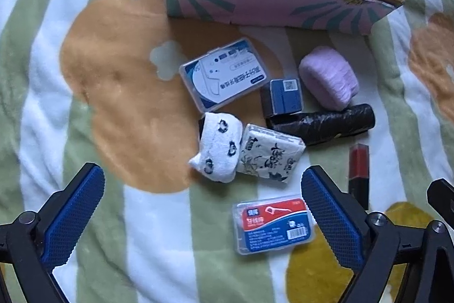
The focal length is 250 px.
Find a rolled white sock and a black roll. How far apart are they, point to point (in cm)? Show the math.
Rolled white sock: at (217, 147), depth ≈ 24.9 cm
Black roll: at (324, 121), depth ≈ 26.6 cm
Gap across the image ≈ 13.1 cm
Depth gap = 26.6 − 24.9 = 1.7 cm
Total distance = √(gap across the image² + depth gap²) = √(13.1² + 1.7²) = 13.2 cm
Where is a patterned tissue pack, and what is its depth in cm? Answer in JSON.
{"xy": [270, 155], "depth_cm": 25.1}
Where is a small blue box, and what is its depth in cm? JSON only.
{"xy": [282, 97], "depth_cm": 26.4}
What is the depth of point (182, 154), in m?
0.268
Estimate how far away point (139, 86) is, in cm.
28.2
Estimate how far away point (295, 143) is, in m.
0.250
